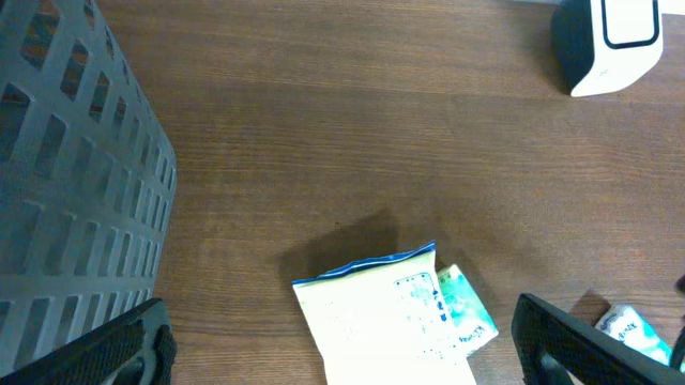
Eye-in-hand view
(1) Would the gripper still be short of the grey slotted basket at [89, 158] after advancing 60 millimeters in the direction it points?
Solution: yep
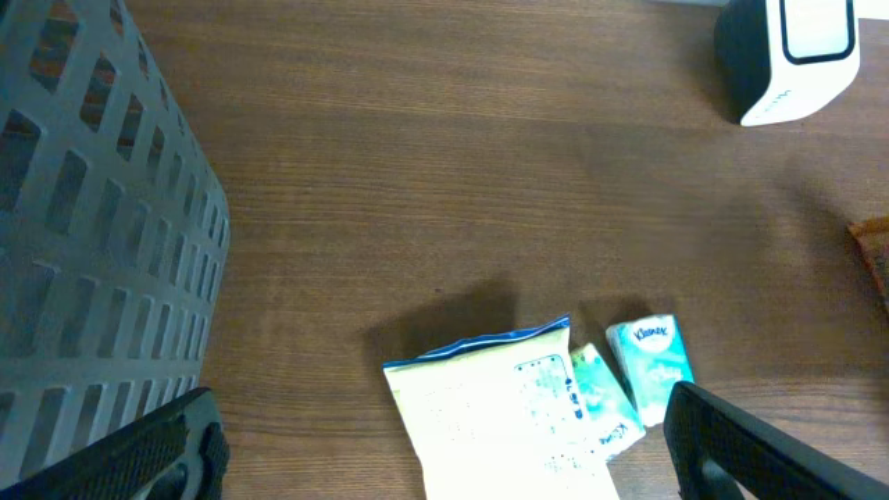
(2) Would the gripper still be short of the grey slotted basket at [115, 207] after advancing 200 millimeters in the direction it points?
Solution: nope
